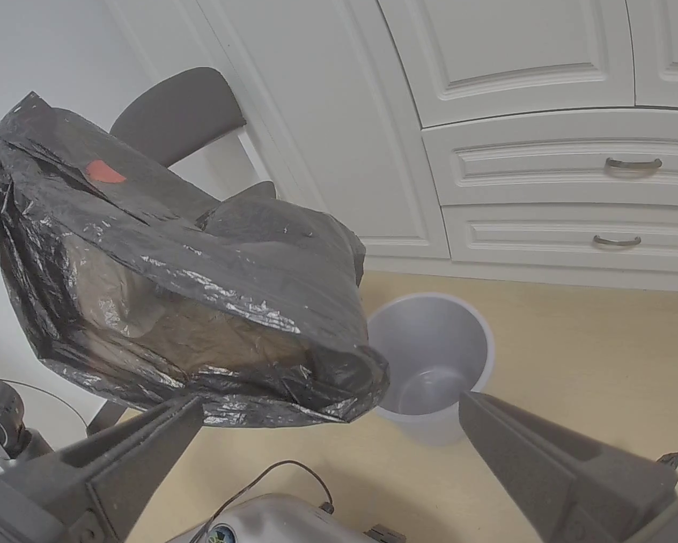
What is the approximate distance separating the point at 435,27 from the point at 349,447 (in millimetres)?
829

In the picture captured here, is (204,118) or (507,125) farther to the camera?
(204,118)

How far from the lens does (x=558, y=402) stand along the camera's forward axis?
1.449 feet

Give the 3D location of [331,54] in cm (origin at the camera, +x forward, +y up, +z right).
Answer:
(46.7, 43.5, -1.0)

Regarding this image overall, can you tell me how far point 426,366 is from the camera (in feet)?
1.955

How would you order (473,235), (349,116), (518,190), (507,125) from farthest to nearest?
(473,235), (349,116), (518,190), (507,125)

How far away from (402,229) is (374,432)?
0.508m

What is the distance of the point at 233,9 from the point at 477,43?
20.64 inches

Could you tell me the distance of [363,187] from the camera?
2.284 feet

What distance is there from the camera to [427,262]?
79.6cm

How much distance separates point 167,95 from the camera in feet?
1.815

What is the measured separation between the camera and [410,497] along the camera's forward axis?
0.437m

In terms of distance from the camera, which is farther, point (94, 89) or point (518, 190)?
point (94, 89)

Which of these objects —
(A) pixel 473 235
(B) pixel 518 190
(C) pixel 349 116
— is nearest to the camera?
(B) pixel 518 190

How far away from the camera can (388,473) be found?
1.597 ft

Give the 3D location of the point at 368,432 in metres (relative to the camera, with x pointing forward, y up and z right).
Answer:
(0.568, -0.357, 0.068)

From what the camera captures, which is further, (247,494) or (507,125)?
(247,494)

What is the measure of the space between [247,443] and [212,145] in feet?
3.022

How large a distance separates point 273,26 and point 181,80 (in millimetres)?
279

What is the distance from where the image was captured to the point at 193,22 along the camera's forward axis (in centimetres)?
49.9

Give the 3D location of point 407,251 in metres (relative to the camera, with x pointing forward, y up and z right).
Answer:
(0.792, 0.057, 0.200)

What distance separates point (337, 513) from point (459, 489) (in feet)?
0.798

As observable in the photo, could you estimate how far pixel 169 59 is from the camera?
612mm
